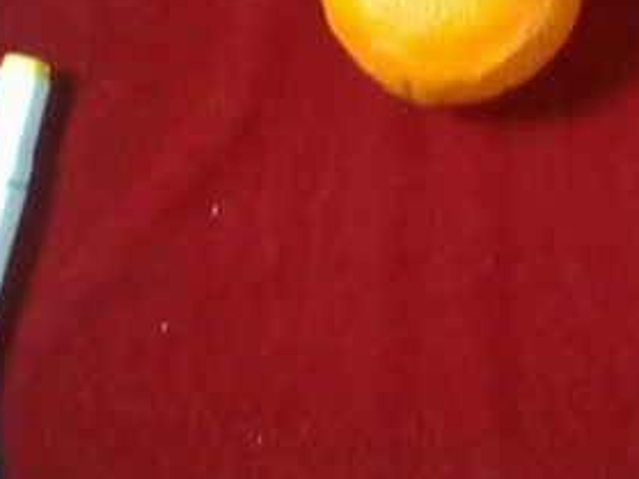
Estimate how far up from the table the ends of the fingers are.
0.276 m
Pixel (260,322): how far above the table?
0.000 m
